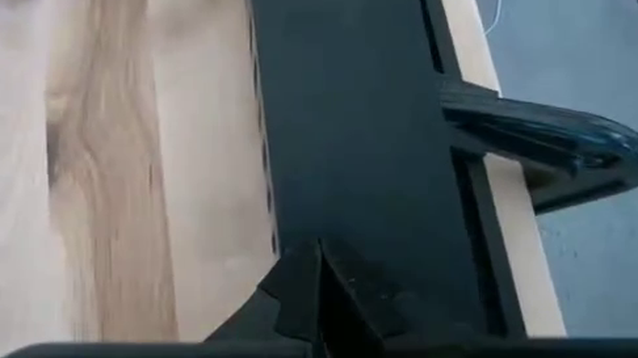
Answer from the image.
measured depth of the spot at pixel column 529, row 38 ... 41.8 inches
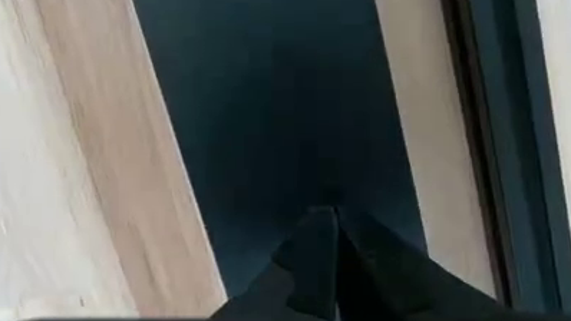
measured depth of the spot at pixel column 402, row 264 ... 2.9 inches
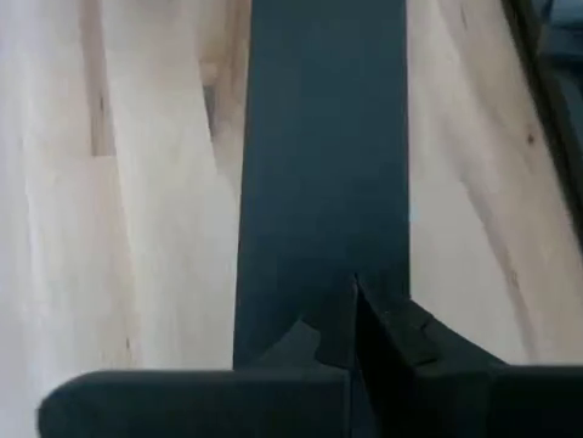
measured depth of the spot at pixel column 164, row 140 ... 7.5 inches
